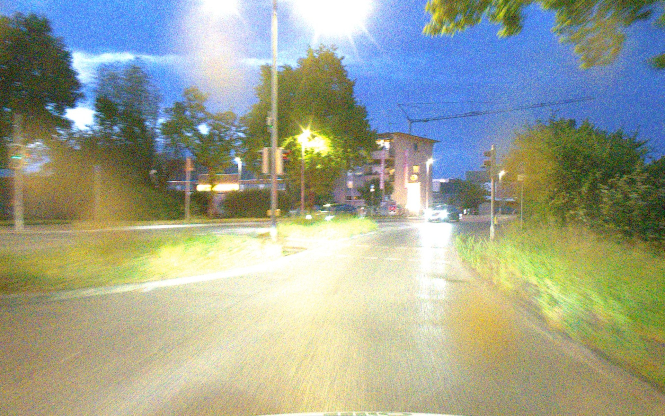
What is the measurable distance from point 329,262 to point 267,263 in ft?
5.29

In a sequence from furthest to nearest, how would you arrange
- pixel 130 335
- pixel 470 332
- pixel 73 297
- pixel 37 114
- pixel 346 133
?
pixel 346 133, pixel 37 114, pixel 73 297, pixel 470 332, pixel 130 335

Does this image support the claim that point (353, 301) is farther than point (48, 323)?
Yes

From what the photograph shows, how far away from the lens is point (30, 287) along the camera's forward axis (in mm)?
8081

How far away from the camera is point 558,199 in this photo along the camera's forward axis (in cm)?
1720

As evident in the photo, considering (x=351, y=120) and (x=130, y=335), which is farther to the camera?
(x=351, y=120)

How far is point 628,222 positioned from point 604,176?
8.43 ft

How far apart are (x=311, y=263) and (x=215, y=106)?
70.9 ft

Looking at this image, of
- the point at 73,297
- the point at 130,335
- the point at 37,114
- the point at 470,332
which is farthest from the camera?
the point at 37,114

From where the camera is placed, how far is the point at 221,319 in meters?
7.07

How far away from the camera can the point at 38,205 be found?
113 feet

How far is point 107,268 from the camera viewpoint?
369 inches

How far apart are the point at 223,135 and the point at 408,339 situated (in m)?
32.0

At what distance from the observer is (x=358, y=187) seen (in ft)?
214

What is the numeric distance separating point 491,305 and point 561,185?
10.5m

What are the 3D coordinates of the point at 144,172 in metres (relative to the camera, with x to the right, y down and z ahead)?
(-13.27, -2.11, 38.44)

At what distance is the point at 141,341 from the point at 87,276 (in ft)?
12.0

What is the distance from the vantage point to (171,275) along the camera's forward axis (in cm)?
997

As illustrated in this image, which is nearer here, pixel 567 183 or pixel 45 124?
pixel 567 183

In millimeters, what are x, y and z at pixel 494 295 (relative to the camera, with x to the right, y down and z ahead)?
(2699, 1492, 9665)

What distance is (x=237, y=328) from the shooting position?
21.3 ft

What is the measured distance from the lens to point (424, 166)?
77280 millimetres

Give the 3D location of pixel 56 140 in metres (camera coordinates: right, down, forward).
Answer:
(-18.01, -3.88, 35.85)
